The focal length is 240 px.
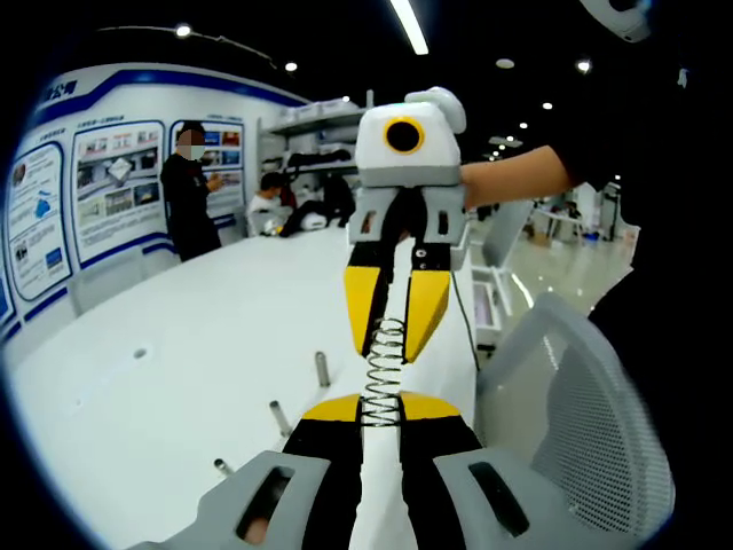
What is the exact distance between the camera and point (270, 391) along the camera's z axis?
298mm

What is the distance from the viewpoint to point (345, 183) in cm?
229.2

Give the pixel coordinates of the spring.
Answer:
(380, 370)

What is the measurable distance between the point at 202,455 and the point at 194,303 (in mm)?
477

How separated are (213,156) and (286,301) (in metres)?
2.307

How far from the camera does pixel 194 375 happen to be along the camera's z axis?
30.0 centimetres

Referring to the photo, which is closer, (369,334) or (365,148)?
(369,334)

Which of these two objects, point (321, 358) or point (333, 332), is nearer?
point (321, 358)

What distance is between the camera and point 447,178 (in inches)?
6.23

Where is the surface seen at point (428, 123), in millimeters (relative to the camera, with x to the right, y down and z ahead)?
(37, -103, 131)

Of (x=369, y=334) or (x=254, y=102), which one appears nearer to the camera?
(x=369, y=334)

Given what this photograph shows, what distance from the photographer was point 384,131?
139 mm

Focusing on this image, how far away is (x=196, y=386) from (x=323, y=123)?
2.801 meters

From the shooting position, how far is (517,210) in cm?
107.1

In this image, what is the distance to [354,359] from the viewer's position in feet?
1.227

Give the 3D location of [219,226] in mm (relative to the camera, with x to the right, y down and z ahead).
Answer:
(-1596, -569, 2132)

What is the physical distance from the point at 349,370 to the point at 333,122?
108.26 inches

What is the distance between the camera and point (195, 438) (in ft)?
0.646
